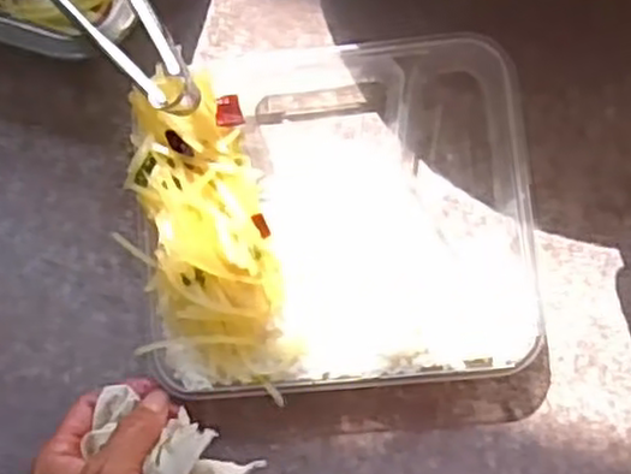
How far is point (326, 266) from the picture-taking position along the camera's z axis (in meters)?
0.47

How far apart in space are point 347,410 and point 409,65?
0.20 metres

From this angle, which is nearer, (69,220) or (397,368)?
(397,368)

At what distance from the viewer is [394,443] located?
18.84 inches

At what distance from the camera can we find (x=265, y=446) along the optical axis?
48.6cm

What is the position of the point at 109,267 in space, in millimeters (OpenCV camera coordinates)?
(-119, 18, 492)

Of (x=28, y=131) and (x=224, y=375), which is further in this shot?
(x=28, y=131)

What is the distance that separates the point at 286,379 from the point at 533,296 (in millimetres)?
136

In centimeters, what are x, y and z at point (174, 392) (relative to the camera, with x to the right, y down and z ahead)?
(-7.5, 8.2, 45.2)

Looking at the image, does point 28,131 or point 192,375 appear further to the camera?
point 28,131

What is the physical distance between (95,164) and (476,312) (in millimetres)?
236

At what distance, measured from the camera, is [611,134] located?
18.89 inches

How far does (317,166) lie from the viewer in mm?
488

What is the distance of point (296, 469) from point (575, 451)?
0.15m

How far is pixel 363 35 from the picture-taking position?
494mm

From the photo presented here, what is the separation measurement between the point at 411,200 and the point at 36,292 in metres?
0.23

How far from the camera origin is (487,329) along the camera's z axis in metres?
0.45

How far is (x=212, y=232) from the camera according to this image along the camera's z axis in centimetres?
44.6

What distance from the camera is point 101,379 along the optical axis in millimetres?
491

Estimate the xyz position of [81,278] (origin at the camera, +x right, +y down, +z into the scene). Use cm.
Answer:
(-13.8, 2.4, 49.8)

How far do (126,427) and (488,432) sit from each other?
195 millimetres
